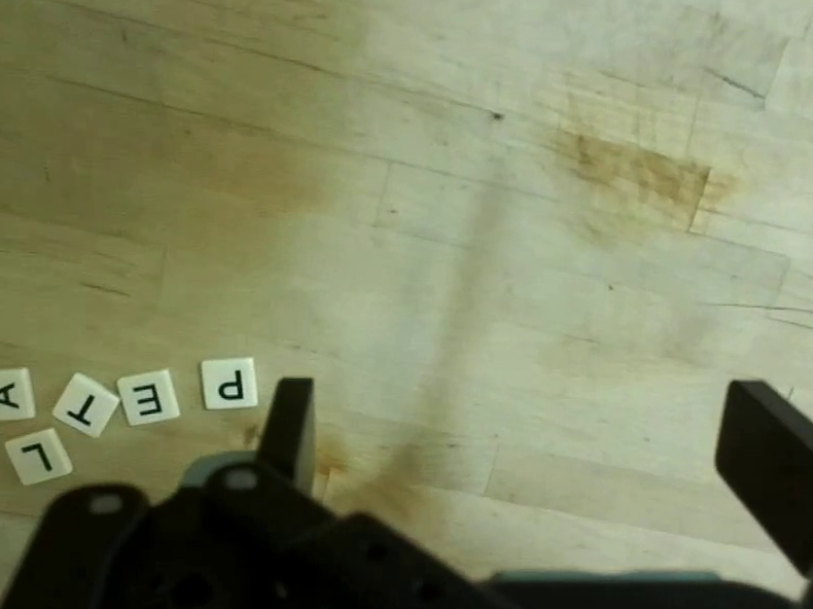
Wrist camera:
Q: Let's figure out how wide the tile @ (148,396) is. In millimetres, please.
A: 19 millimetres.
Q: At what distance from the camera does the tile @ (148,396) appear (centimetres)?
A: 27.2 centimetres.
